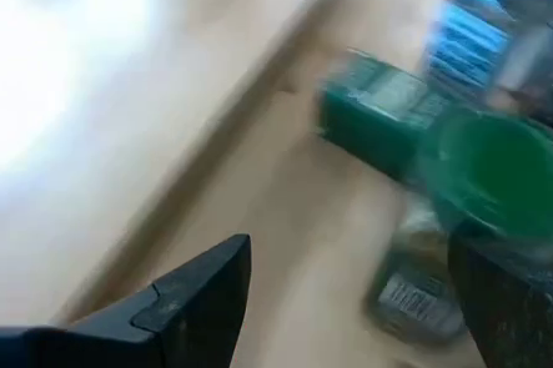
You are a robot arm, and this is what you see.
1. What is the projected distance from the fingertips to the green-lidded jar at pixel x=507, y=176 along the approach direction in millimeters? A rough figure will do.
12 mm
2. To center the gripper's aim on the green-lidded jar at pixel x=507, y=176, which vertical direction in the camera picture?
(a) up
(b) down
a
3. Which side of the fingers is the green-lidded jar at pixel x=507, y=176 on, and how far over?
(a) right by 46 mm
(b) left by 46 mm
a
